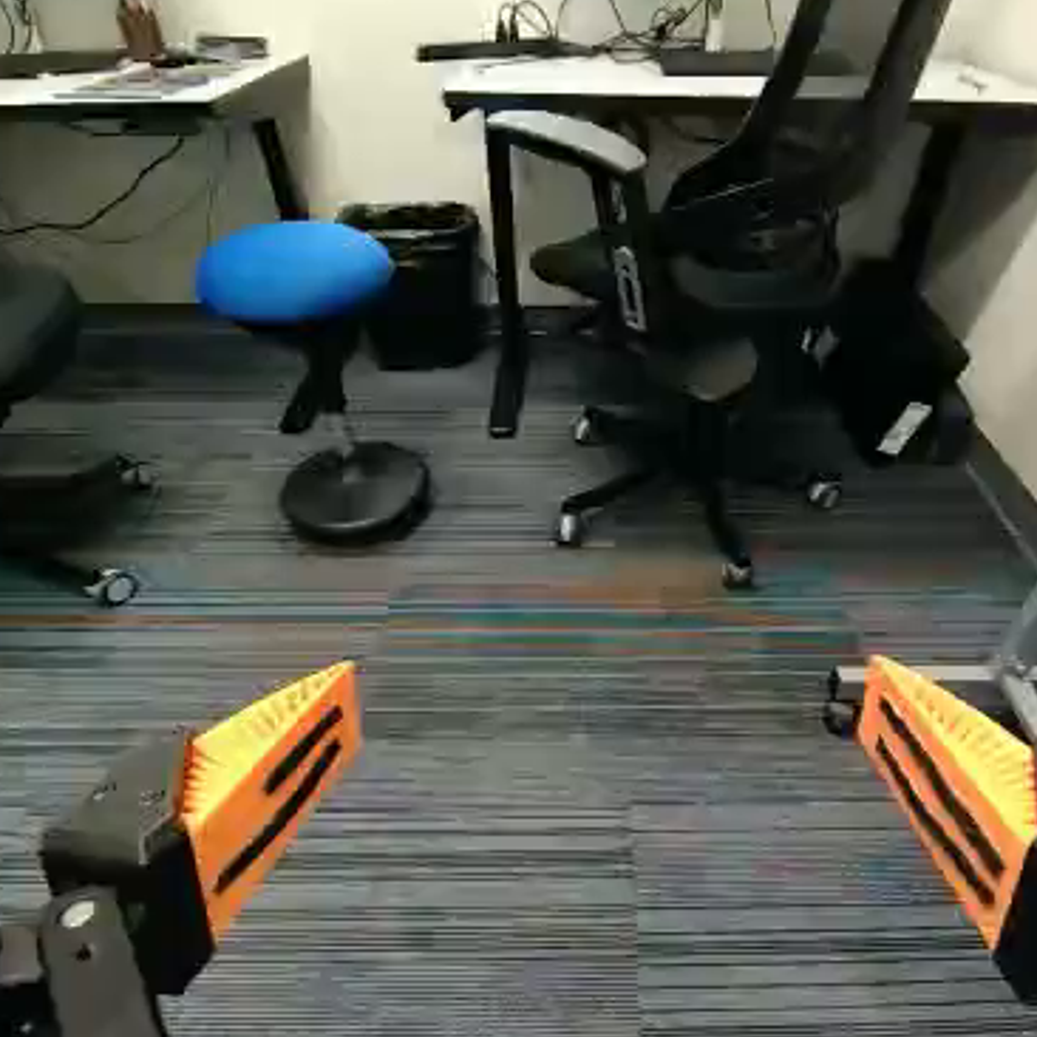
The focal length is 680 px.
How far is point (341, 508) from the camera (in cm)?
143.3
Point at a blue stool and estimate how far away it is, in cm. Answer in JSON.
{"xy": [296, 281], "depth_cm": 105.3}
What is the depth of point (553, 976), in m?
0.86
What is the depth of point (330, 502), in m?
1.45
